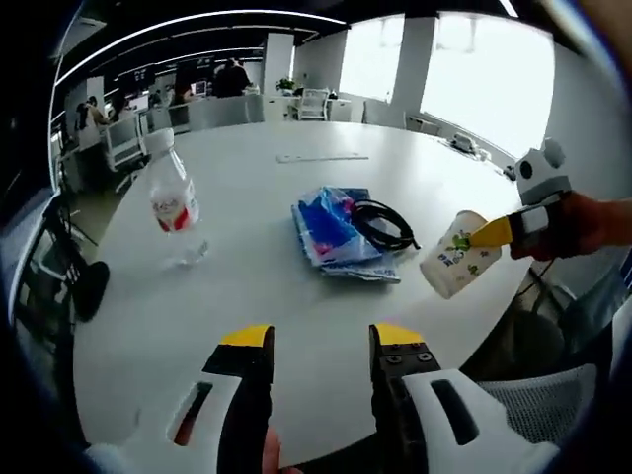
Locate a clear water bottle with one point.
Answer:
[174,202]

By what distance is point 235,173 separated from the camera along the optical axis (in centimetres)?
45.1

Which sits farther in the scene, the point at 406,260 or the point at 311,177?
the point at 311,177

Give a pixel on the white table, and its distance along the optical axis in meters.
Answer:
(247, 316), 0.202 meters

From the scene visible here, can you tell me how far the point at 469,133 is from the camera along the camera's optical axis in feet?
5.981

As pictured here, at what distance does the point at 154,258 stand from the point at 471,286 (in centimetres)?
48.9

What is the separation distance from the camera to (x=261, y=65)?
13.461 feet

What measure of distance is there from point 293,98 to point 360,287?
3.381 metres

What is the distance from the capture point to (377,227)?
0.331 m

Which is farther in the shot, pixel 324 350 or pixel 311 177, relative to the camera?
pixel 311 177

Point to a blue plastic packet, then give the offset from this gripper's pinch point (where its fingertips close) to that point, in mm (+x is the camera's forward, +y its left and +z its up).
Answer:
[331, 229], offset (147, -14, 58)

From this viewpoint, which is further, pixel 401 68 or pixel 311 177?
pixel 401 68

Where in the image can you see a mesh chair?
(543, 395)

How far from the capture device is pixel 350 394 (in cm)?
15.1

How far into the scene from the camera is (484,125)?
1656mm

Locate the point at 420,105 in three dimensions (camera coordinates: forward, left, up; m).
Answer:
(2.276, -1.372, 1.828)

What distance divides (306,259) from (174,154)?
0.688 ft

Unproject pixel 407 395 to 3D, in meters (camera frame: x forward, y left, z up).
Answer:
(0.050, -0.028, -0.053)

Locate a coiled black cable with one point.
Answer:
[385, 224]

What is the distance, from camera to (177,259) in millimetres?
239

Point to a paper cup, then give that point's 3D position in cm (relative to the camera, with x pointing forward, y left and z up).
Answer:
[455, 267], at (16.8, -12.7, -3.0)

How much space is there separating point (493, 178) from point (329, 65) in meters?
4.579

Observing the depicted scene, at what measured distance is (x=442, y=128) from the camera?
6.913ft
